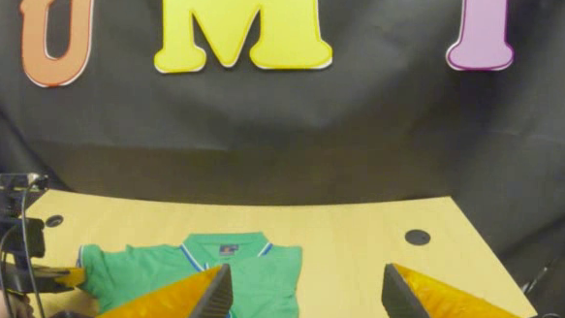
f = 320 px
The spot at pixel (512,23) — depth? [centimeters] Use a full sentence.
Measured from the camera, the spot at pixel (512,23) is 42 centimeters away.
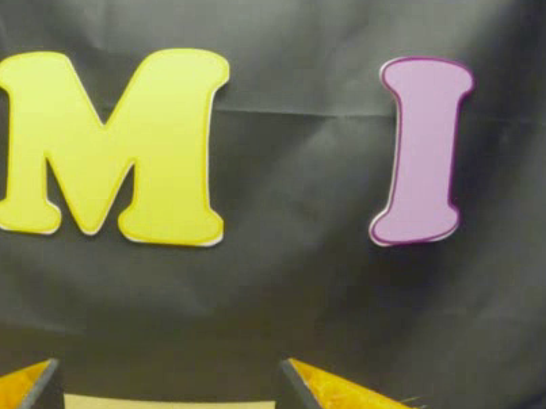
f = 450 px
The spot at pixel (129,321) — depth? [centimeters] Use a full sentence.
Measured from the camera, the spot at pixel (129,321) is 60 centimeters away.
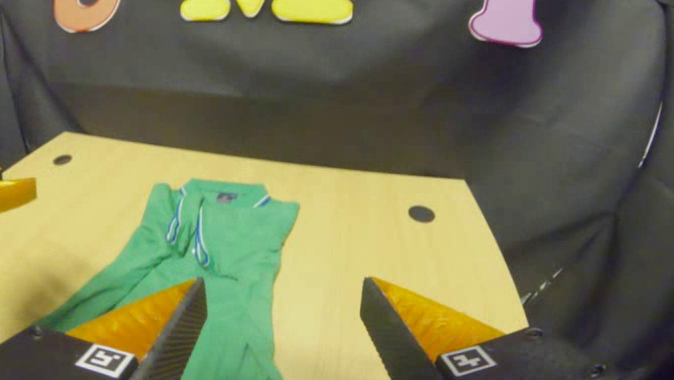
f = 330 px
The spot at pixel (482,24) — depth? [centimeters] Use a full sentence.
Measured from the camera, the spot at pixel (482,24) is 46 centimeters away.
